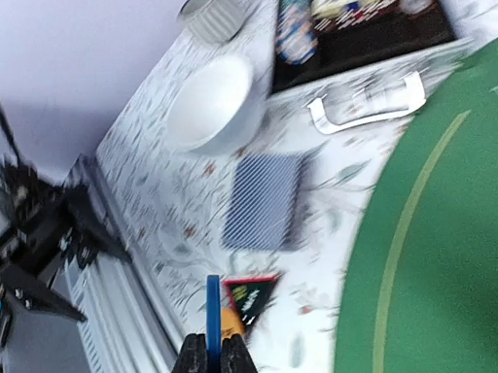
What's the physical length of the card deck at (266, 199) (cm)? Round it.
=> 9 centimeters
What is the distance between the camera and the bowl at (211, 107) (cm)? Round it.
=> 38 centimeters
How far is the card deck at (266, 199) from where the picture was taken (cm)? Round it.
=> 28 centimeters
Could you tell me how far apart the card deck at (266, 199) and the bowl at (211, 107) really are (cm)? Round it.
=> 16 centimeters
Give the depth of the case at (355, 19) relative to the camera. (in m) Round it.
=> 0.30 meters
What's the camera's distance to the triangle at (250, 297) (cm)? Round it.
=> 26 centimeters
